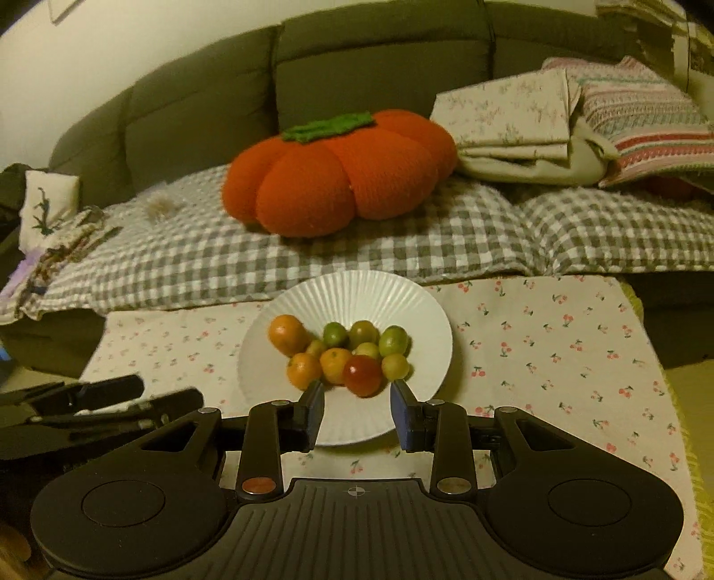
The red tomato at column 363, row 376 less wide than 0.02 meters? no
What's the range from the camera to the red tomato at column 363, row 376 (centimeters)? 28.9 centimeters
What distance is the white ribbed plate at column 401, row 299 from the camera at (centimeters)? 35.9 centimeters
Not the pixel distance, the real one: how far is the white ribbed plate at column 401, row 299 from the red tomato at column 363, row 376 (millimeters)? 108 millimeters
